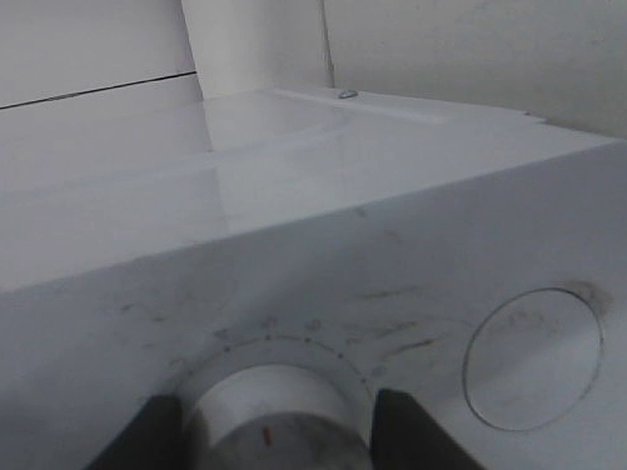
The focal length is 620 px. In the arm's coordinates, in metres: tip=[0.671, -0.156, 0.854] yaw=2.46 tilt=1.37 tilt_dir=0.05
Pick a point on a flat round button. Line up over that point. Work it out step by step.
Flat round button: pixel (531, 360)
Going straight down, the gripper lands at: (274, 437)
Gap right in the picture ~ -0.005 m (as if seen from straight overhead; perspective puts the point's pixel right of the landing spot)
Gap up in the picture ~ -0.016 m (as if seen from straight overhead; perspective puts the point's pixel above the landing spot)
Picture right, in the arm's axes = (cos(yaw), sin(yaw)) = (cos(2.46), sin(2.46)) = (-0.777, 0.630)
Picture up, in the arm's axes = (-sin(yaw), cos(yaw)) = (-0.630, -0.777)
Move = gap right * picture right + gap up * picture up = -0.005 * (-0.777, 0.630) + (-0.016) * (-0.630, -0.777) = (0.014, 0.009) m
New position = tip + move = (0.671, -0.156) + (0.014, 0.009) = (0.685, -0.147) m
Length of the move = sqrt(0.014**2 + 0.009**2) = 0.017 m
Lined up before the move (within 0.02 m)? 0.017 < 0.02, so yes
